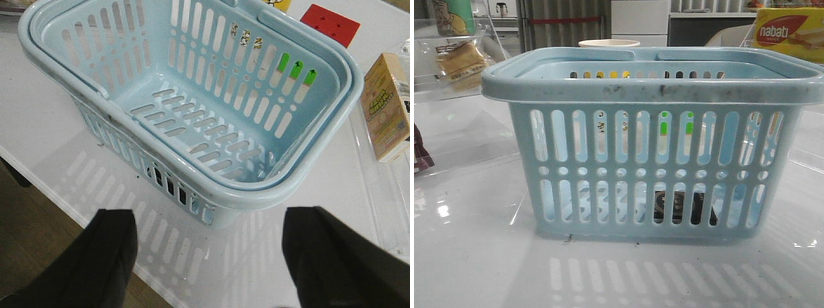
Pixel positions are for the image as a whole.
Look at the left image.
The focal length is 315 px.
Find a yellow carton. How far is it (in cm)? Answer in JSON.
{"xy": [384, 105], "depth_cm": 48.4}
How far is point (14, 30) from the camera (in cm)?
56.4
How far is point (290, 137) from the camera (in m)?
0.438
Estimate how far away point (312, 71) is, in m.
0.372
